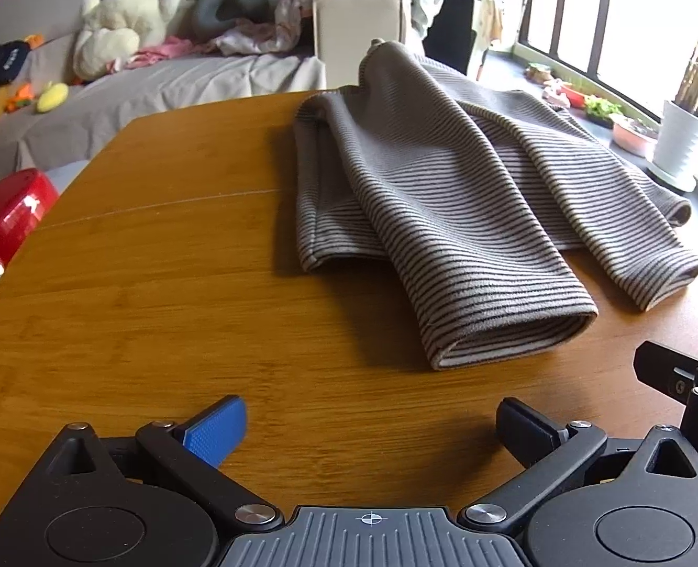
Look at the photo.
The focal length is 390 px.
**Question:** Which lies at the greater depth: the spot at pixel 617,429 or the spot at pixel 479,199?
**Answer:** My answer is the spot at pixel 479,199.

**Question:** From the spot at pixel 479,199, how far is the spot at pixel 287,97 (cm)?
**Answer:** ~34.2 cm

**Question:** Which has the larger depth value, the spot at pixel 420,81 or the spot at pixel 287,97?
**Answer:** The spot at pixel 287,97, by depth.

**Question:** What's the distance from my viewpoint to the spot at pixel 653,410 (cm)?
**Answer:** Depth: 14.4 cm.

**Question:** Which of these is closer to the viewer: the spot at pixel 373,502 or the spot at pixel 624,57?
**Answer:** The spot at pixel 373,502 sits closer.

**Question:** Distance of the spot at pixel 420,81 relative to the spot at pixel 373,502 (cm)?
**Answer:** About 29.6 cm.

